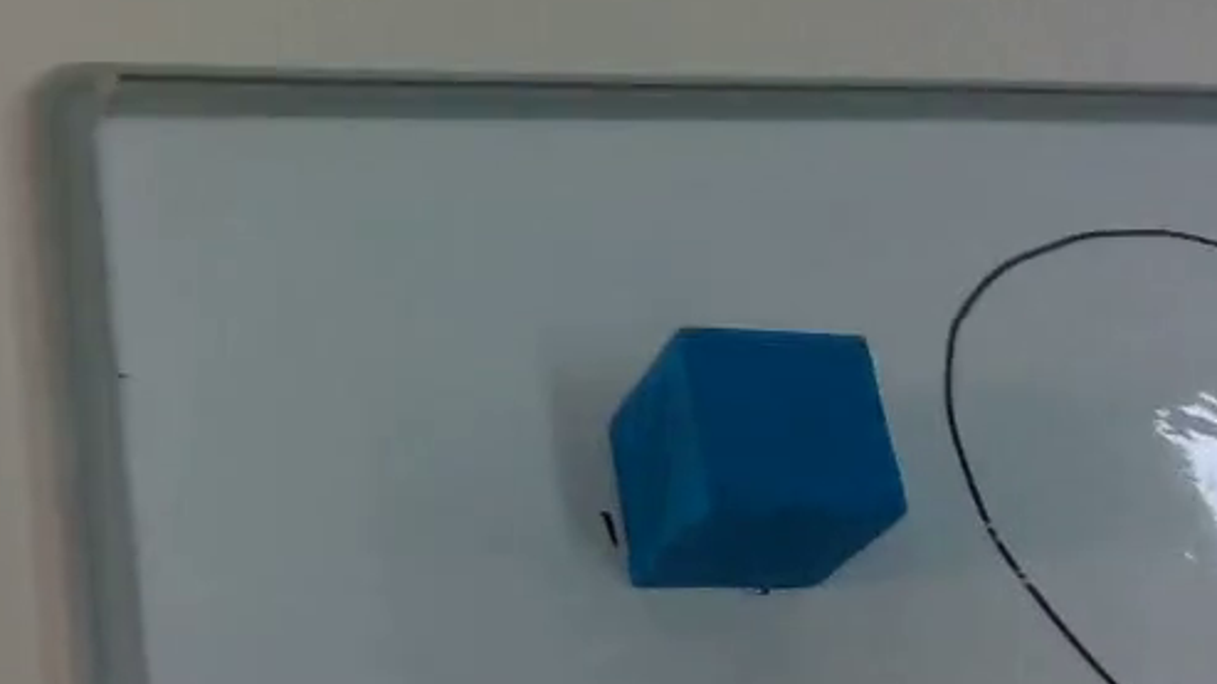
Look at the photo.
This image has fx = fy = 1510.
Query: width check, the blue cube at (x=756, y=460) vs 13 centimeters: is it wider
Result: no
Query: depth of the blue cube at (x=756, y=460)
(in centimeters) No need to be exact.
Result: 35 centimeters
